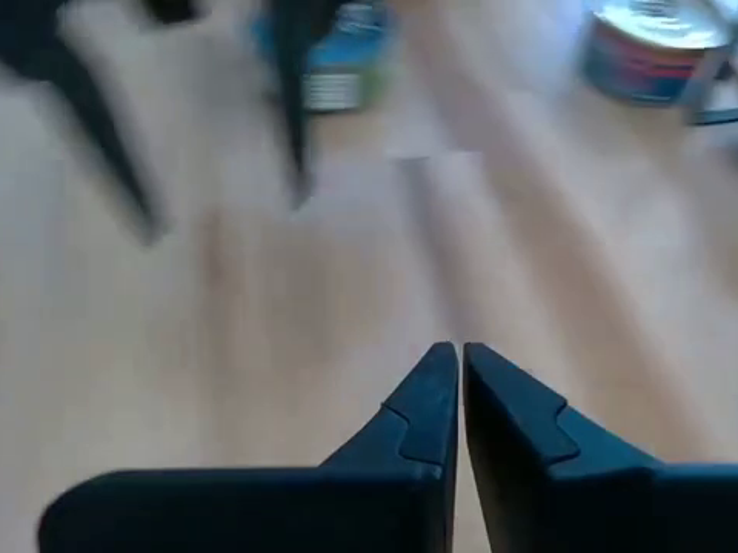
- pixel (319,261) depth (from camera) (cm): 23.8
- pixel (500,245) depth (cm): 24.3
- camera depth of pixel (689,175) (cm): 27.2
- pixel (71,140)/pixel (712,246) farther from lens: pixel (71,140)
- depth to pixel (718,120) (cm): 29.7
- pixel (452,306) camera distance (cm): 22.3
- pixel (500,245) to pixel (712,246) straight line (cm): 11.3
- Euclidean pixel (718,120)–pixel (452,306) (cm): 22.9
